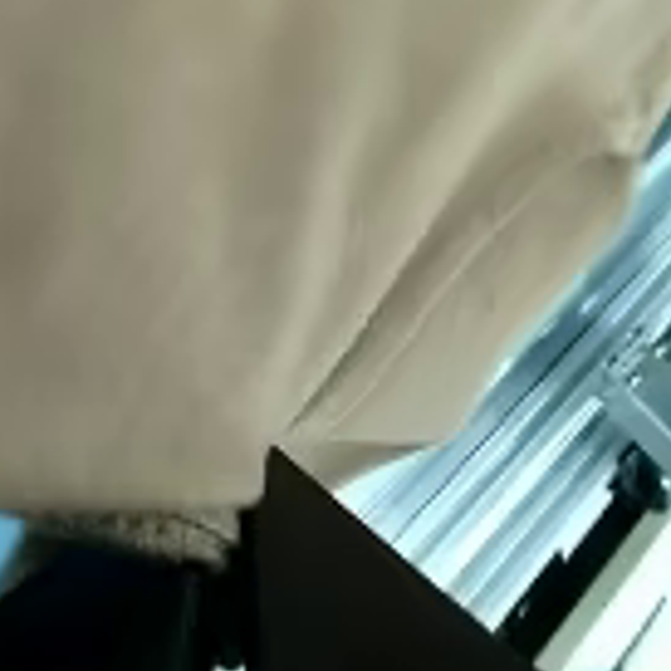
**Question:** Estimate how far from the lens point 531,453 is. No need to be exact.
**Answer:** Point 531,453 sits about 462mm away.

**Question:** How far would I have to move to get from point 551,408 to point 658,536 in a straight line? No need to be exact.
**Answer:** 314mm

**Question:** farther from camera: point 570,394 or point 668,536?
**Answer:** I'd go with point 668,536.

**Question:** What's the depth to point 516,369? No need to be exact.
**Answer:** 446mm from the camera.

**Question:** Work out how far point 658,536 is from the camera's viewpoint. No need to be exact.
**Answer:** Looks like 746mm.

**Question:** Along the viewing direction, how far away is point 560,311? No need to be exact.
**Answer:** Somewhere near 454mm.

